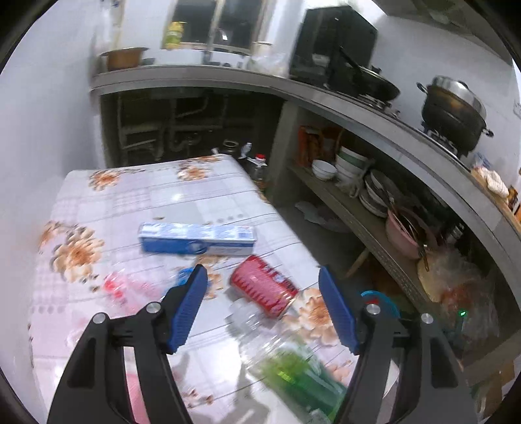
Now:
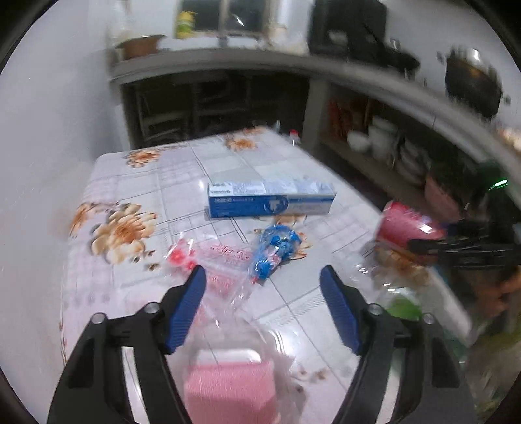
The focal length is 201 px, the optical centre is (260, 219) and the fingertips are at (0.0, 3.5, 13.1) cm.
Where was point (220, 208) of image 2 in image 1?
[150, 245]
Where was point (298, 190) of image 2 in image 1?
[216, 236]
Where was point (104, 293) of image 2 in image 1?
[60, 305]
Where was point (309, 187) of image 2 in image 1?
[229, 232]
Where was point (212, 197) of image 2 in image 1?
[141, 237]
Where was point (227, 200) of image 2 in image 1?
[154, 240]
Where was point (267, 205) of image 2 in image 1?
[189, 247]
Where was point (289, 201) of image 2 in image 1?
[208, 244]
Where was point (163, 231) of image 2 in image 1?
[107, 258]
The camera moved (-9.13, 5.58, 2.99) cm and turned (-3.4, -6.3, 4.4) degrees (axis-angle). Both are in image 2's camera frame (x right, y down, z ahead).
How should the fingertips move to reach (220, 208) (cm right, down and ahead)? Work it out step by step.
Match in image 1: (150, 245)
Lens distortion: too large to triangulate
Depth by eye: about 29.6 cm
Right of the camera = (x - centre x) * depth / focal length = (220 - 260) * 29.6 / 201 = -5.9 cm
Down from the camera = (y - centre y) * depth / focal length = (208 - 219) * 29.6 / 201 = -1.6 cm
From the fingertips = (right, down, depth) - fingertips = (-5.9, -1.6, 29.6) - (0.0, 3.5, 13.1) = (-5.9, -5.1, 16.5) cm
Between the fingers? no
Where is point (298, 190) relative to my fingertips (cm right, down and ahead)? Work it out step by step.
Match in image 1: (216, 236)
Lens distortion: small
With the camera's turn undone = (216, 236) rotated by (3.4, 6.3, -4.4) degrees = (240, 226)
Shift in x = 240 - 298 = -58 px
Pixels from centre = 240 - 260 = -20 px
Depth = (focal length * move right - pixels from centre * move ahead) / shift = (201 * (-9.13) - (-20) * 2.99) / (-58) = (-1835.13 - (-59.8)) / (-58) = -1775.33 / (-58) = 30.6 cm
Right of the camera: about 6.0 cm
Down from the camera: about -4.5 cm
From the fingertips = (right, down, depth) - fingertips = (6.0, -4.5, 30.6) - (0.0, 3.5, 13.1) = (6.0, -8.0, 17.5) cm
Between the fingers? no
